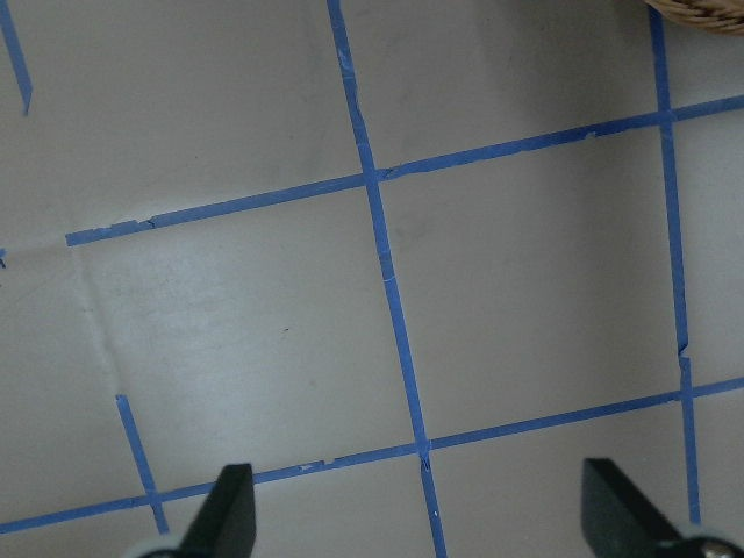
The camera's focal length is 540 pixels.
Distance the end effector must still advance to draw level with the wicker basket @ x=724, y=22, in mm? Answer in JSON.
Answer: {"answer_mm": 199}
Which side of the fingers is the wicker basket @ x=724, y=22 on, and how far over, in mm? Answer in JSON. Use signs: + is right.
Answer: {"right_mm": 207}
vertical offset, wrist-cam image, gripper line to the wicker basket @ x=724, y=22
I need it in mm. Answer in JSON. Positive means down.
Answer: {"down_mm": -198}
